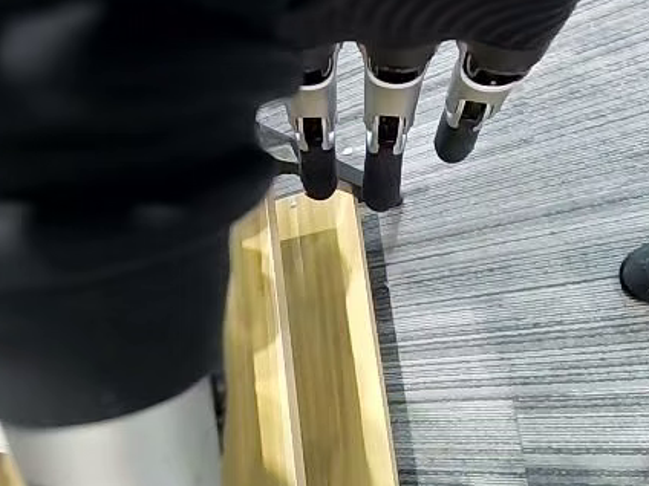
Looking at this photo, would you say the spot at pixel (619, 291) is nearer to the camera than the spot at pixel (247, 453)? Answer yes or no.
no
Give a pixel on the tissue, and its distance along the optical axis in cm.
no tissue in this image
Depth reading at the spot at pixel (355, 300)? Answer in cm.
54.7 centimetres
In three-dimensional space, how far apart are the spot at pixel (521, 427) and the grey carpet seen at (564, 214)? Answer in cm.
25.1 centimetres
